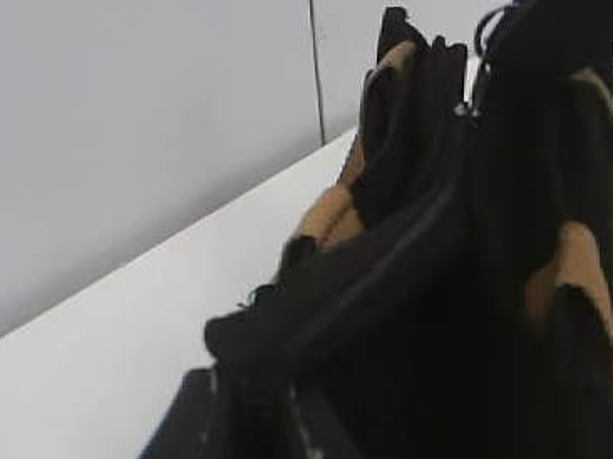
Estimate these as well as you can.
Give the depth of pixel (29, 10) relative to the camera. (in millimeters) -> 421 millimeters or so.
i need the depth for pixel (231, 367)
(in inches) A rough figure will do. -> 5 inches or so.
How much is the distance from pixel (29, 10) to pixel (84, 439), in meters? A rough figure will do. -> Roughly 0.22 meters.
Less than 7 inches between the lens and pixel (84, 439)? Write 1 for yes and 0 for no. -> 0
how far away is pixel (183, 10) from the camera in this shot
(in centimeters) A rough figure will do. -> I'd say 49 centimeters.
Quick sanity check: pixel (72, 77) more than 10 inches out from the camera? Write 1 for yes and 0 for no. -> 1
